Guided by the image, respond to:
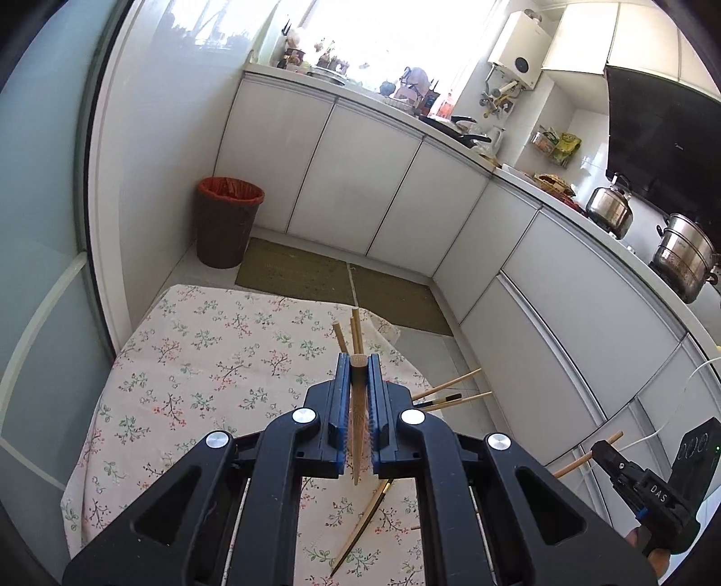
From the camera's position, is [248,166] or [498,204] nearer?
[248,166]

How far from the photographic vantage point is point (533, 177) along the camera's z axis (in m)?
1.21

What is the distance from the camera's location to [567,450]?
538 mm

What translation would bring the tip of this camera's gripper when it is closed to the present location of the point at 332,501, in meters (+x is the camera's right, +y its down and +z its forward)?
(-0.038, 0.247, 0.173)

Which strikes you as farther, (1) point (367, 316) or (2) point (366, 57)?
(2) point (366, 57)

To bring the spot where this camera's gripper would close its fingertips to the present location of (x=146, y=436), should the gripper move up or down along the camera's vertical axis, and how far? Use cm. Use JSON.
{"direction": "down", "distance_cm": 15.4}

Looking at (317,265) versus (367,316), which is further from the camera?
(317,265)

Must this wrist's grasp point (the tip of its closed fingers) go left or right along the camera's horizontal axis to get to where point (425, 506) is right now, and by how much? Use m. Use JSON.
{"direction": "right", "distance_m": 0.016}

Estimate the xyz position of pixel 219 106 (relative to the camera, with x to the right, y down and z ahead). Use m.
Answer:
(-0.485, -0.648, 0.698)

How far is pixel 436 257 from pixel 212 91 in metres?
1.25

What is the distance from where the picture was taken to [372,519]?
0.30 m

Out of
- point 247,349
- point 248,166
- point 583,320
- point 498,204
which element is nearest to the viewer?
point 247,349

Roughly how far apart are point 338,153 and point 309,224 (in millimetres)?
341

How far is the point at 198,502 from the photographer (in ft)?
0.14

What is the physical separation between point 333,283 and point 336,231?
0.24m

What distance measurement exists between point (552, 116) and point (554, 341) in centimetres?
142.1

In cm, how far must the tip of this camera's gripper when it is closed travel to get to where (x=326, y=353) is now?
40.2

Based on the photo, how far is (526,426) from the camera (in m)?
0.72

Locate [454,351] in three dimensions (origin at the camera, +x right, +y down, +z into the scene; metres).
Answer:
(0.413, 0.247, 1.160)

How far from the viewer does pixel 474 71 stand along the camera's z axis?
1198 millimetres

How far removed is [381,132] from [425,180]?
292mm

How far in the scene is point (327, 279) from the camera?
1.21 metres

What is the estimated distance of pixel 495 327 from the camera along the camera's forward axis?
97.8 cm

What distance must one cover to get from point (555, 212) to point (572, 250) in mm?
166

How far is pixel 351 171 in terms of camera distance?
106.9 centimetres

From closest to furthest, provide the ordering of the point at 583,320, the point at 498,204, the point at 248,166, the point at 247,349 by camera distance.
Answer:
1. the point at 247,349
2. the point at 583,320
3. the point at 248,166
4. the point at 498,204

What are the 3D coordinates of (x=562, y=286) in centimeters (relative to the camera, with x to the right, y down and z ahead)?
(64.9, -2.8, 72.4)
